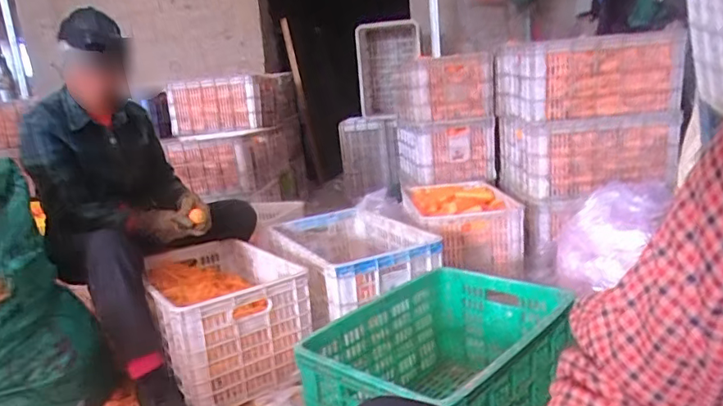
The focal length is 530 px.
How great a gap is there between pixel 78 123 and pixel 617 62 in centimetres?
163.8

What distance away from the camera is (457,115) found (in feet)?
6.79

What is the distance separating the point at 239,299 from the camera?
120.4 cm

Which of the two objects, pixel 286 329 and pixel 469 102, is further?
pixel 469 102

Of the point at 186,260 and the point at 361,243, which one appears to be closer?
the point at 186,260

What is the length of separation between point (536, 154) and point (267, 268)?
3.134ft

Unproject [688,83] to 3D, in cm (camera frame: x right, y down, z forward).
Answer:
(104.1, -38.3, 167.4)

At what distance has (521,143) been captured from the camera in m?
1.87

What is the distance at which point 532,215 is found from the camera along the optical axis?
180.1cm

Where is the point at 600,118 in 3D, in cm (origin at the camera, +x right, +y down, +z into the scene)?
(77.9, -27.7, 171.2)

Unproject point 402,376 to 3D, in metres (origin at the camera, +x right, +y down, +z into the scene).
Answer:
(0.093, 0.396, 1.201)

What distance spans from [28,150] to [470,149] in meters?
1.50

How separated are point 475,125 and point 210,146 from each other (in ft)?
4.18

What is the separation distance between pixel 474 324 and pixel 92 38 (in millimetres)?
1280

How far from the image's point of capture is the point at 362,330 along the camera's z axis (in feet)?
3.58

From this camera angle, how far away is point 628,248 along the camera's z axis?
4.082ft

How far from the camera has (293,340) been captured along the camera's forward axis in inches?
51.14

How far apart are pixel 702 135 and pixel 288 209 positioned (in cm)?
143.2

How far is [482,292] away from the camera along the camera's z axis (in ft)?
4.02

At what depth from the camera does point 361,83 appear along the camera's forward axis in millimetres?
2726

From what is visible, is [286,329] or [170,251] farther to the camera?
[170,251]

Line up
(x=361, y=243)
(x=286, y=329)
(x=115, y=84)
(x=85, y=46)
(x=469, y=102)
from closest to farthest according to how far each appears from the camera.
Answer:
(x=286, y=329) → (x=85, y=46) → (x=115, y=84) → (x=361, y=243) → (x=469, y=102)

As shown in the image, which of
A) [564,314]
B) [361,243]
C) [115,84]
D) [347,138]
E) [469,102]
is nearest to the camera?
[564,314]
